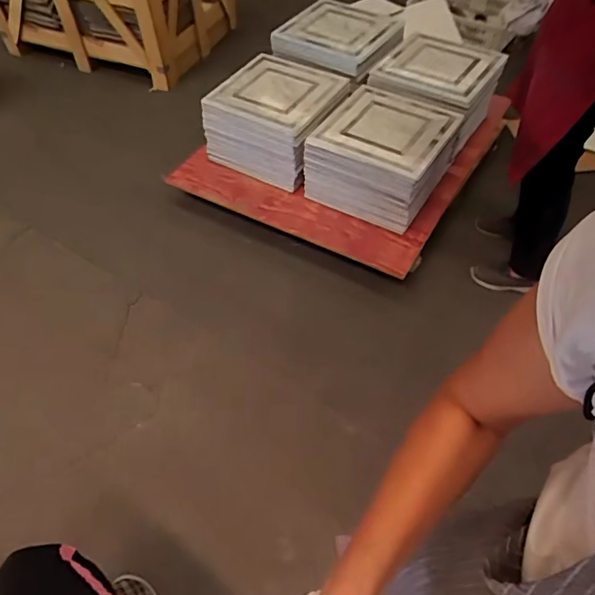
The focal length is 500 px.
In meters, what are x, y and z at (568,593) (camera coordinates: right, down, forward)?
(0.132, 0.145, 0.246)

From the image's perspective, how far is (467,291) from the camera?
5.492 ft

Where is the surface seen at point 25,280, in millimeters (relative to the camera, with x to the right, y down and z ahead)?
(-1005, -61, 1859)

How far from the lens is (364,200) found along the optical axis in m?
1.585

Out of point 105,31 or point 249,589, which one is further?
point 105,31

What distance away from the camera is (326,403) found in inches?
61.10

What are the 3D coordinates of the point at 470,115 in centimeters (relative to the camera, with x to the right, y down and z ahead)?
(61.2, -64.3, 178.2)

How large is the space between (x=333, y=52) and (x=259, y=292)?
878 millimetres

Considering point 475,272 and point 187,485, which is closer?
point 187,485

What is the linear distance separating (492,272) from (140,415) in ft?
3.918

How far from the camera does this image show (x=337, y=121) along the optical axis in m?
1.605

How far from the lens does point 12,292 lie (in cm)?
184.5

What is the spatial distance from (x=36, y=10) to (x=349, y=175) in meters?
1.750

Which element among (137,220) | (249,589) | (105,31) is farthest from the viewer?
(105,31)

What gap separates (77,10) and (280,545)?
2.257 meters

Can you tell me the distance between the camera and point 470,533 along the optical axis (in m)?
0.471

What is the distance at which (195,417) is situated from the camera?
1.502 m

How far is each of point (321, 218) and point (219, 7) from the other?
1.253 metres

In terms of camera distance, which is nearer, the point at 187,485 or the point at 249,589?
the point at 249,589

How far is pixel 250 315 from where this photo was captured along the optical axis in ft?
5.433

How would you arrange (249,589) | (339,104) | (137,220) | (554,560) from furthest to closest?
(137,220), (339,104), (249,589), (554,560)

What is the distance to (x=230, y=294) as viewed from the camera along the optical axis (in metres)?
1.688

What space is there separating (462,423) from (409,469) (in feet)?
0.179
